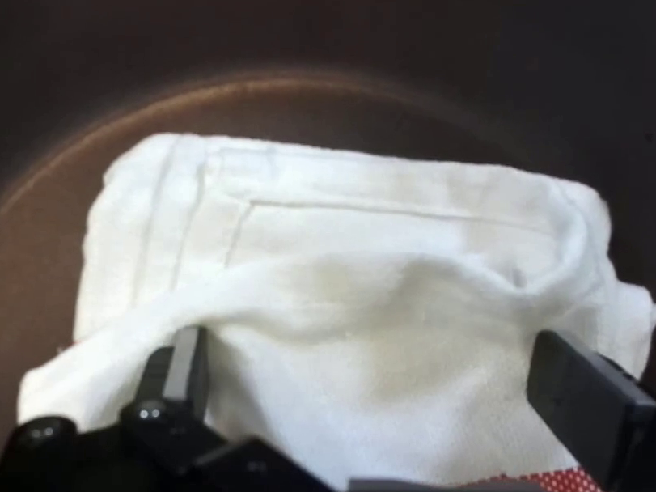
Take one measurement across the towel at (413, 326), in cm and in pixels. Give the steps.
Physical span ~ 15.4 cm
Edge pixels: (80, 291), (648, 351)
Span in the image = sqrt((648 - 80)**2 + (351 - 291)**2) = 571 px
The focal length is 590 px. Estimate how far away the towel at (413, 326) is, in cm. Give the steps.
Distance from the camera = focal length * physical span / span in the image = 590 * 15.4 / 571 = 15.9 cm
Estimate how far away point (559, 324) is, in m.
0.154
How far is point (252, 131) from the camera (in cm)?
18.2
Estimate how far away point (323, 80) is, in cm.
18.1
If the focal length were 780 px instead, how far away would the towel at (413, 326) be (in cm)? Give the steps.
Distance from the camera = focal length * physical span / span in the image = 780 * 15.4 / 571 = 21.0 cm
